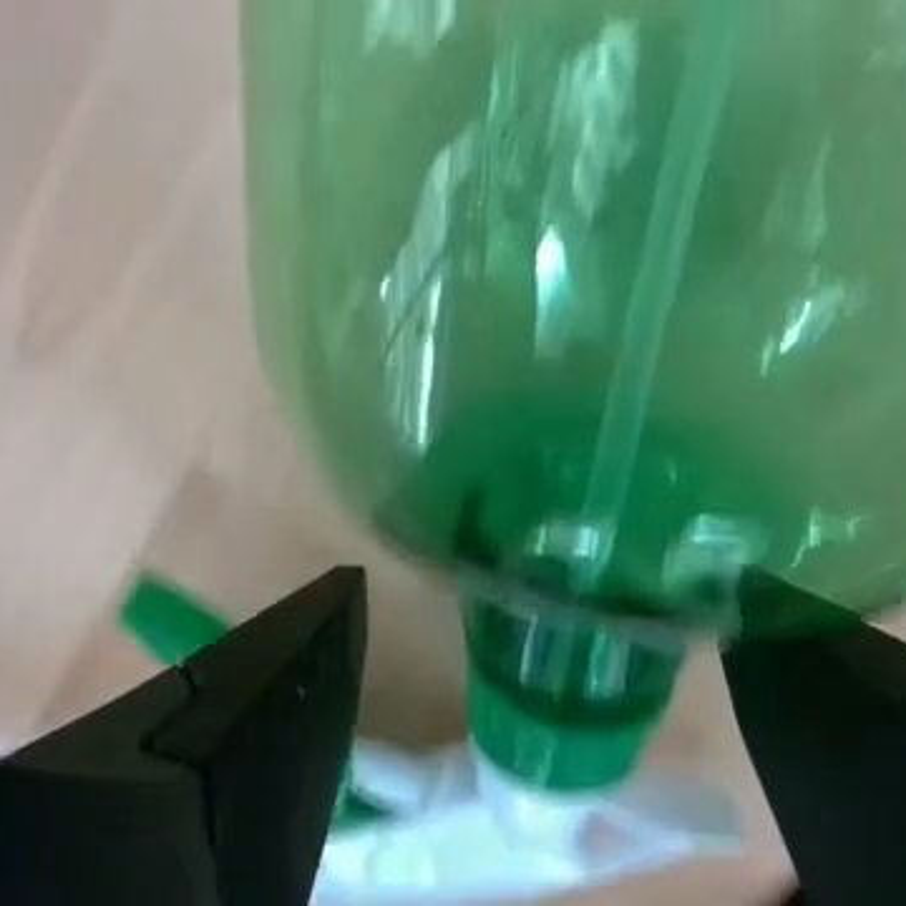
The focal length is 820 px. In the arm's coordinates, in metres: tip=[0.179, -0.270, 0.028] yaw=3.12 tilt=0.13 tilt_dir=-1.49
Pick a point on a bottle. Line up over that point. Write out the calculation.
Bottle: at (710, 330)
Spot straight below the gripper: (526, 524)
Error right in the image ≈ 0.029 m
Error up in the image ≈ 0.034 m
Image right, in the arm's axes = (cos(yaw), sin(yaw)) = (cos(3.12), sin(3.12)) = (-1.000, 0.022)
Image up, in the arm's axes = (-sin(yaw), cos(yaw)) = (-0.022, -1.000)
Move = error right × image right + error up × image up = 0.029 × (-1.000, 0.022) + 0.034 × (-0.022, -1.000) = (-0.030, -0.033) m
Target = tip + move = (0.179, -0.270) + (-0.030, -0.033) = (0.149, -0.303) m
Length of the move = √((-0.030)² + (-0.033)²) = 0.045 m
Lined up before moving (within 0.02 m)? 0.045 ≥ 0.02, so no
